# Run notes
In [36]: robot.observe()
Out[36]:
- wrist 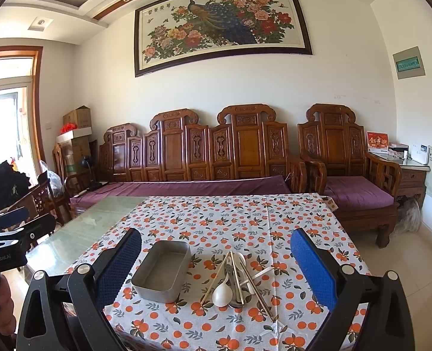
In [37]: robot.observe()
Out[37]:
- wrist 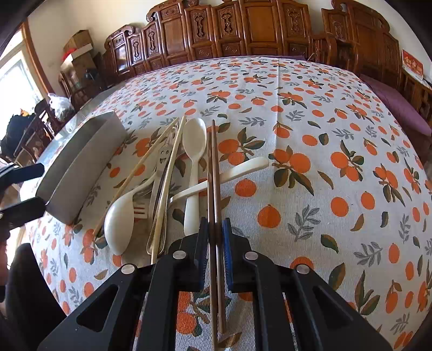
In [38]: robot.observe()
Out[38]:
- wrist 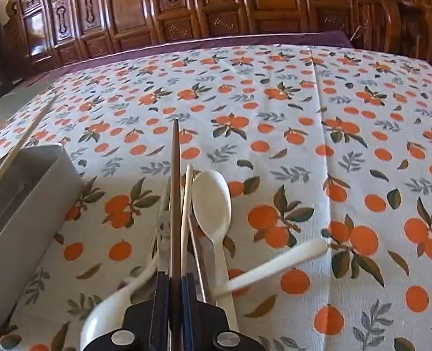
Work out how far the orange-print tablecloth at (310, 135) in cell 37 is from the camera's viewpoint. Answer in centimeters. 18.4 cm.
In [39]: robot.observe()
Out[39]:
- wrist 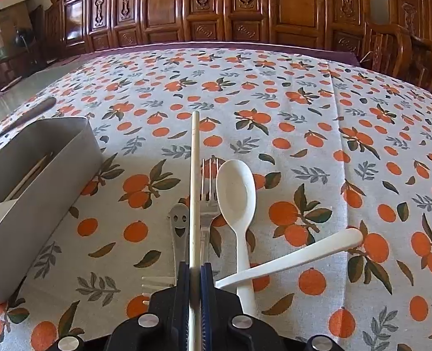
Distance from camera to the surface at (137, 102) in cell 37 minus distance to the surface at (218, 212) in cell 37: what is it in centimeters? 25.5 cm.
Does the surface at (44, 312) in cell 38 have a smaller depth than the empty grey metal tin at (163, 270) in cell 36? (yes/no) Yes.
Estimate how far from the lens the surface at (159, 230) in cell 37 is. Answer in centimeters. 13.7 cm.
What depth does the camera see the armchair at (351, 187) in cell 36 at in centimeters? 108.2 cm.
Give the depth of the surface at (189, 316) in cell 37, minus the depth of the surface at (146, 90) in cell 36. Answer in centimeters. -161.2 cm.
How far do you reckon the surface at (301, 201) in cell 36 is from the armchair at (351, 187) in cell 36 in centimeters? 62.8 cm.
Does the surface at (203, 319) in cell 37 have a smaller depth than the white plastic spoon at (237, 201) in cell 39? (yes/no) Yes.
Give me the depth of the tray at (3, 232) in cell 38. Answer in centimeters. 18.6 cm.
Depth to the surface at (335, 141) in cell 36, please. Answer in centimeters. 138.2 cm.
